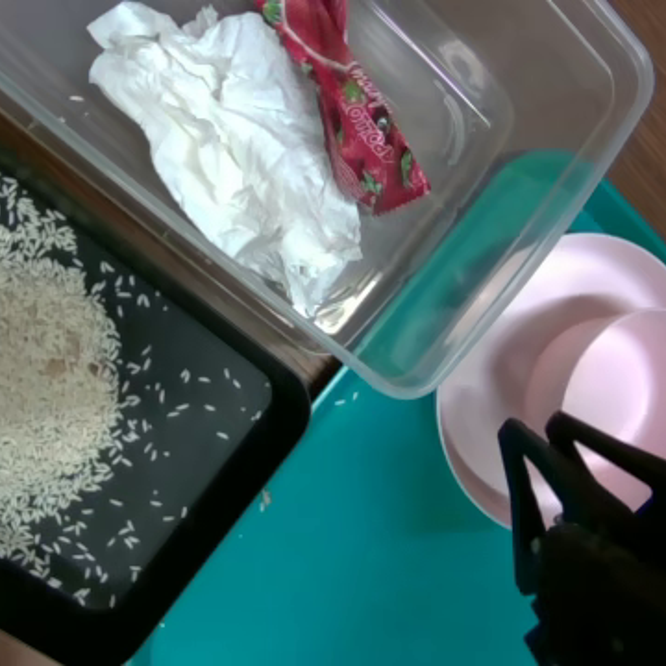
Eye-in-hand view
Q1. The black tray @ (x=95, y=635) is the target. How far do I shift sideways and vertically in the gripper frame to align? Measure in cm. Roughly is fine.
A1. 9 cm left and 22 cm down

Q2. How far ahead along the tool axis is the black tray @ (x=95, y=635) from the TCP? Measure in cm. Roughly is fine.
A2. 15 cm

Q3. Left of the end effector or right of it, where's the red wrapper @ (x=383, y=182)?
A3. right

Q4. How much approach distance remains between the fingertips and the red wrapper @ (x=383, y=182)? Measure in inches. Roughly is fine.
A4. 9 in

